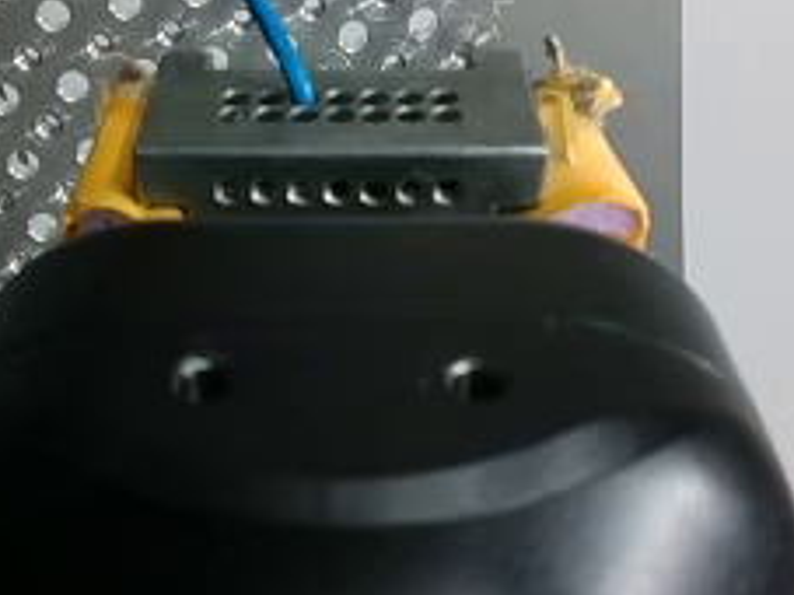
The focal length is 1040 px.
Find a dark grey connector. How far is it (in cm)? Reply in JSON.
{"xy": [334, 131], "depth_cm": 12.2}
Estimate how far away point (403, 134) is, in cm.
12.2
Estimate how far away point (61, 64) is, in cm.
29.4
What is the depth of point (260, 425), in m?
0.076
